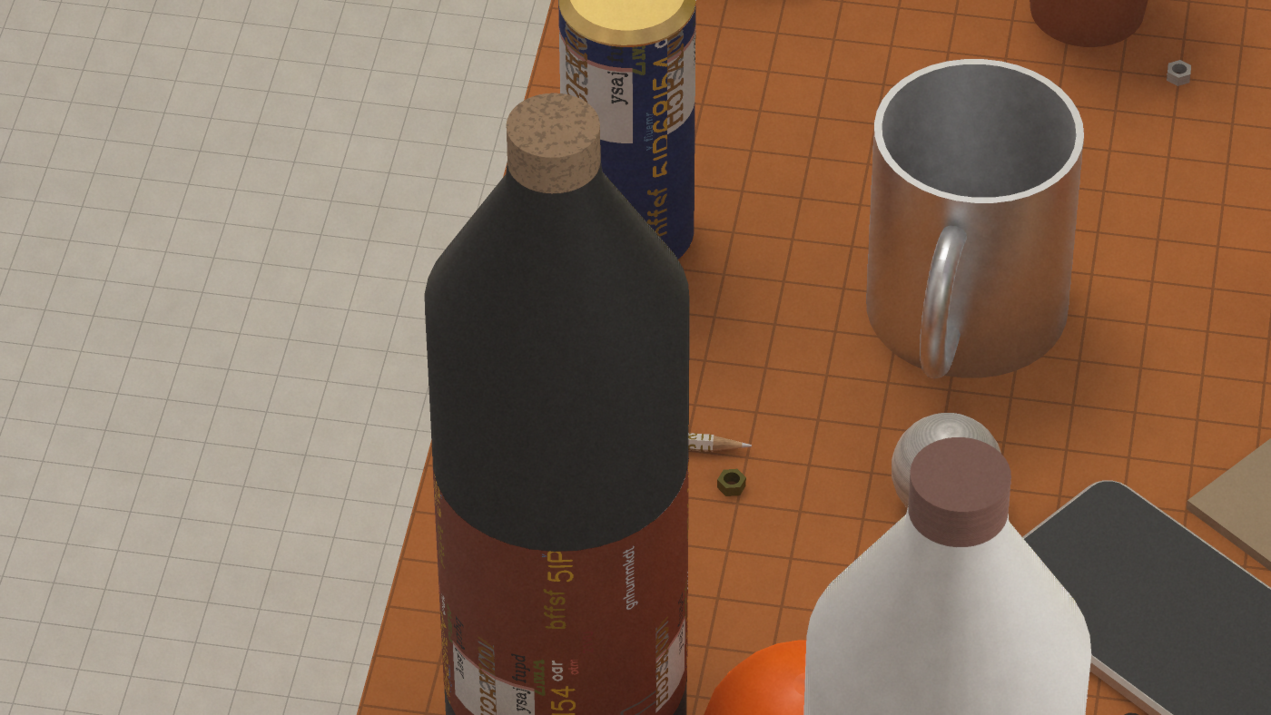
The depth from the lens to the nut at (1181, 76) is 1.96m.
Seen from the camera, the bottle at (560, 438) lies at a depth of 1.54m.
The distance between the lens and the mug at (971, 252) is 1.79m.
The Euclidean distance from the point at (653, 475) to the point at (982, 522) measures 0.21m.
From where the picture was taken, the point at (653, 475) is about 1.57m away.
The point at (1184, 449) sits 1.82m from the camera.
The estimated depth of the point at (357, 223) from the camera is 2.89m.
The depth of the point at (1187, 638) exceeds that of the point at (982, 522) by 0.36m.
